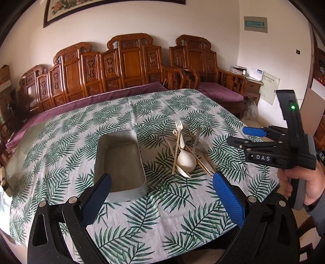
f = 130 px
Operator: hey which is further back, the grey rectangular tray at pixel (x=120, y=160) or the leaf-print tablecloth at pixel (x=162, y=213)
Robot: the grey rectangular tray
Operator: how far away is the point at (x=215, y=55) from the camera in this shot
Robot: about 1.356 m
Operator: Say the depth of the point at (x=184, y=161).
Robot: about 0.330 m
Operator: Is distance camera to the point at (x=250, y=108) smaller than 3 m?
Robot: yes
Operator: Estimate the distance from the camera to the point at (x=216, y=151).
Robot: about 0.387 m
